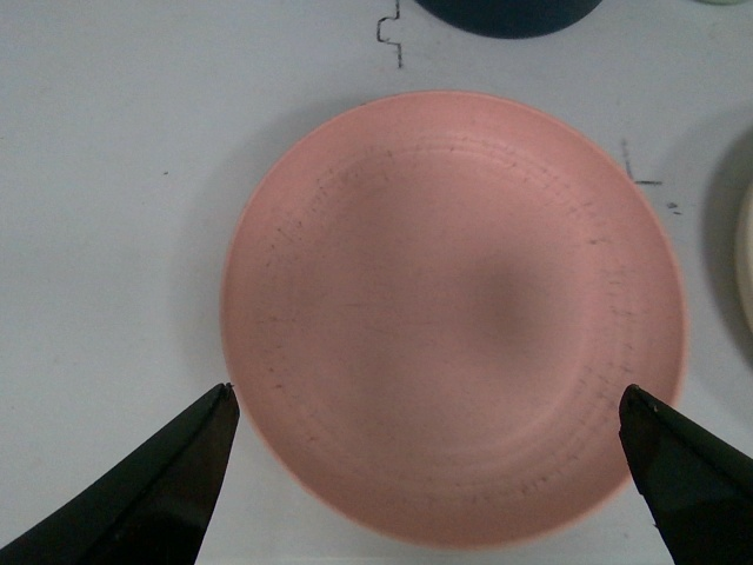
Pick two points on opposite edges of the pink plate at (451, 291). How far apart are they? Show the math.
Real size: about 22.4 cm
Opposite edges: (338, 509), (564, 124)
Size in the image = sqrt((564 - 338)^2 + (509 - 124)^2) = 446 px
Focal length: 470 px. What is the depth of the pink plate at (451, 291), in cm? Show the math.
Distance from the camera = focal length * real size / size in the image = 470 * 22.4 / 446 = 23.6 cm
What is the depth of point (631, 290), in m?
0.245
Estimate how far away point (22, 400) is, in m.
0.227
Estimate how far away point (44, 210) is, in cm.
25.5
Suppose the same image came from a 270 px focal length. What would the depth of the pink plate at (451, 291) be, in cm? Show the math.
Distance from the camera = focal length * real size / size in the image = 270 * 22.4 / 446 = 13.6 cm
